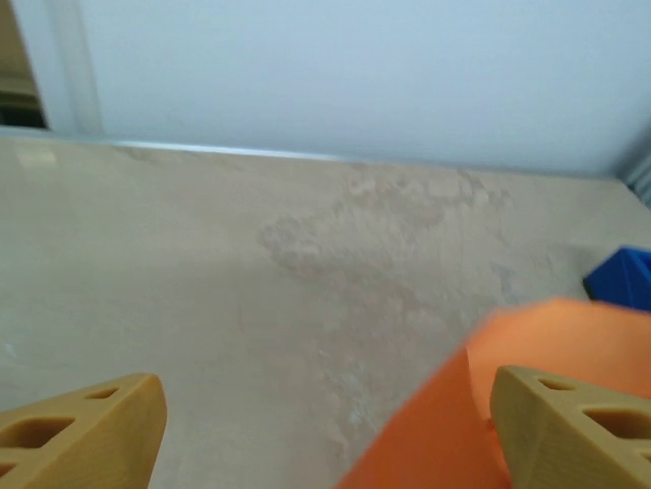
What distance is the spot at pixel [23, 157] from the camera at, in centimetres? It's 41.2cm away.
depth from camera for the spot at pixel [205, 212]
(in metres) About 0.419m.
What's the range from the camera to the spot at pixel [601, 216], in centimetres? Maybe 60.3cm.
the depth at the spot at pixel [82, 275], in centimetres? I'd estimate 33.7cm.
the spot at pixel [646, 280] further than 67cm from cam no
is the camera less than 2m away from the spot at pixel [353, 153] yes
